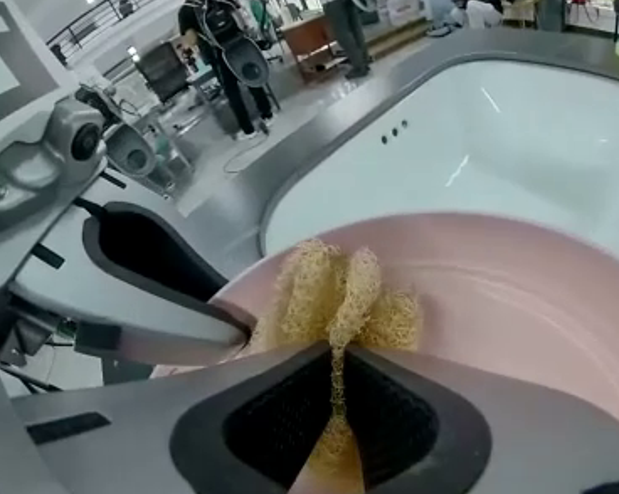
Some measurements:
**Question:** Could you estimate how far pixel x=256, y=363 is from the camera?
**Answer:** 92 mm

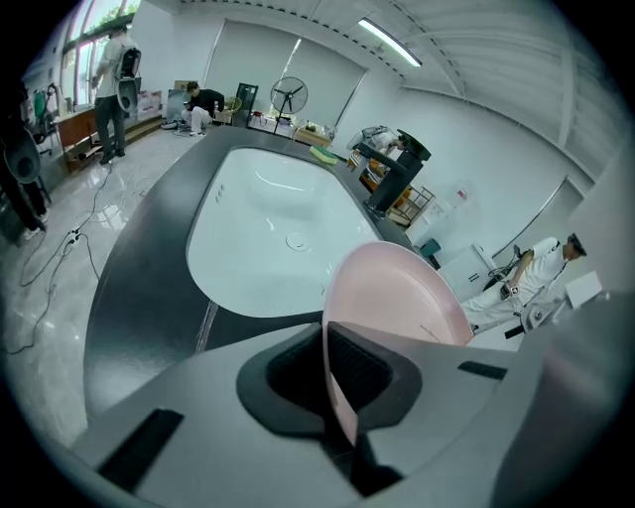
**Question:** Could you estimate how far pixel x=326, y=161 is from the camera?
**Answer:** 449 mm

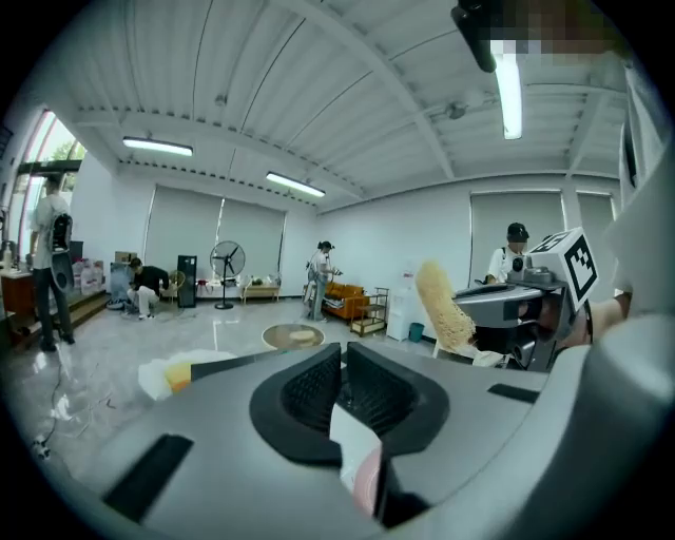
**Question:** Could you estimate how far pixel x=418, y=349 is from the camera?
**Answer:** 2163 mm

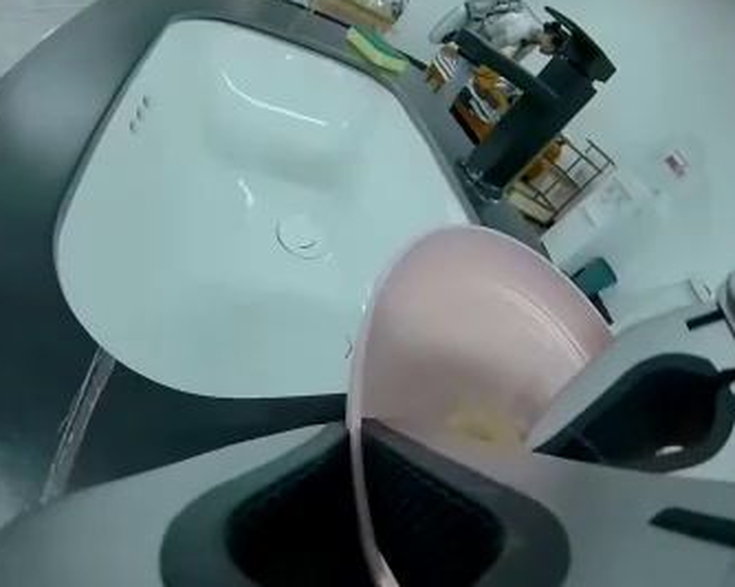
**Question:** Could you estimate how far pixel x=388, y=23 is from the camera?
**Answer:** 3201 mm

